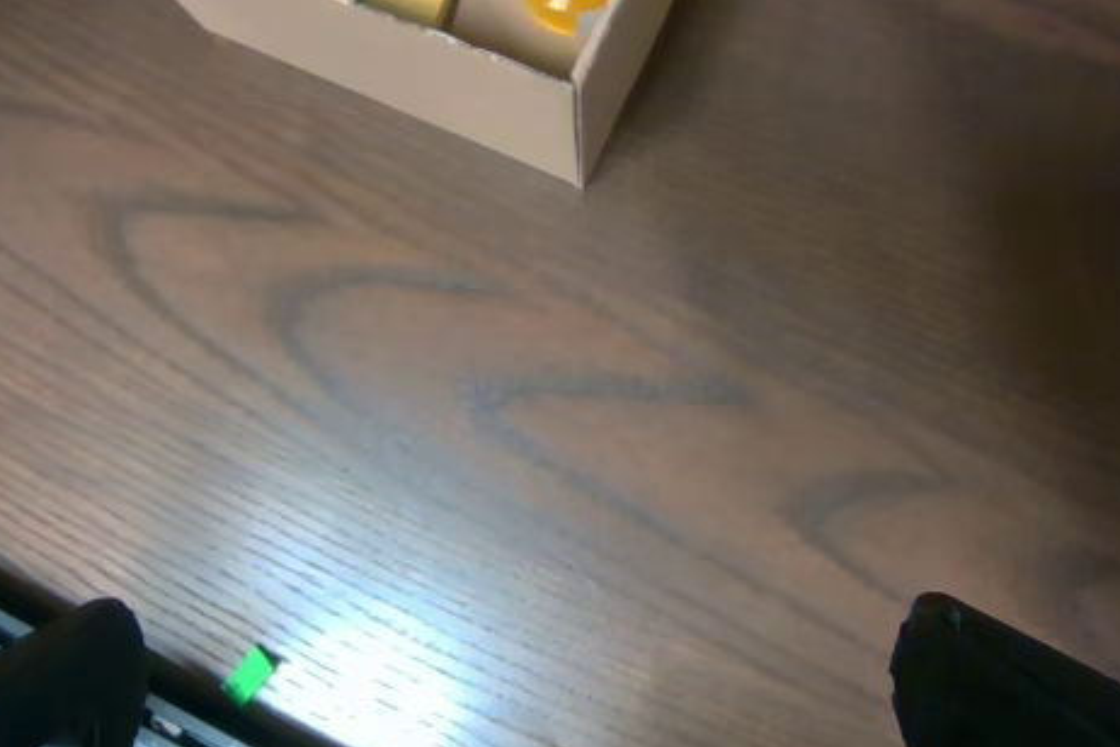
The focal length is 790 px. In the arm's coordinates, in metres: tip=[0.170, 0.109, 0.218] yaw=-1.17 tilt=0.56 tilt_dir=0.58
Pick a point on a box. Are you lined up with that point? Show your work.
Box: pixel (539, 110)
Going straight down, the gripper lands at: (569, 526)
Gap right in the image ~ -0.007 m
Gap up in the image ~ 0.143 m
Image right, in the arm's axes = (cos(yaw), sin(yaw)) = (cos(-1.17), sin(-1.17)) = (0.390, -0.921)
Image up, in the arm's axes = (-sin(yaw), cos(yaw)) = (0.921, 0.390)
Move = gap right * image right + gap up * image up = -0.007 * (0.390, -0.921) + 0.143 * (0.921, 0.390) = (0.129, 0.062) m
Target = tip + move = (0.170, 0.109) + (0.129, 0.062) = (0.299, 0.171) m
Length of the move = sqrt(0.129**2 + 0.062**2) = 0.143 m
Lined up (within 0.02 m)? 0.143 >= 0.02, so no
